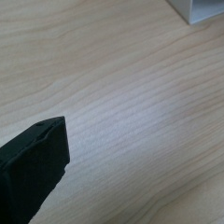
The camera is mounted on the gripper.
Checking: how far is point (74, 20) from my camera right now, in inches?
Depth: 8.1 inches.

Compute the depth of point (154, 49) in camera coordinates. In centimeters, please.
That's 17.9 centimeters.

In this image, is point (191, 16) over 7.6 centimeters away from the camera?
Yes.

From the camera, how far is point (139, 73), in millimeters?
169 millimeters, roughly.

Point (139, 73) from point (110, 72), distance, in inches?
Just about 1.0 inches.

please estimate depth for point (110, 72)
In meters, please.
I'd say 0.173 meters.

